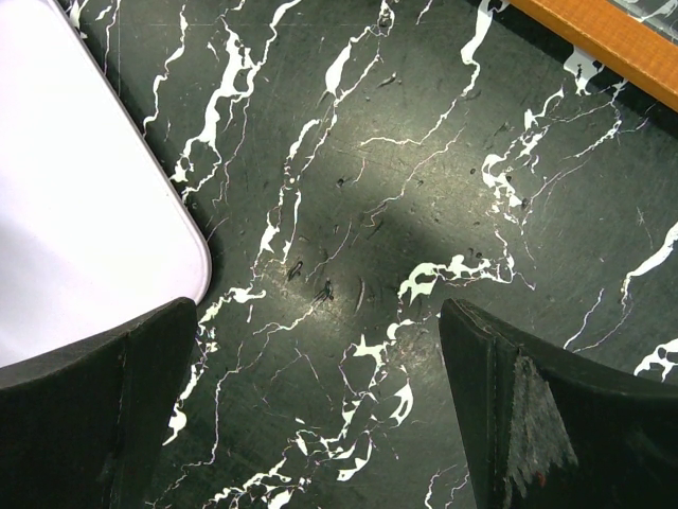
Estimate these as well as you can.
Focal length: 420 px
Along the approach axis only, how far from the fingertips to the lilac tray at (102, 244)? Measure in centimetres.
Approx. 9.0 centimetres.
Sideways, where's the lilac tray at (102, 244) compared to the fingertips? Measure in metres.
Roughly 0.138 metres left for the lilac tray at (102, 244).
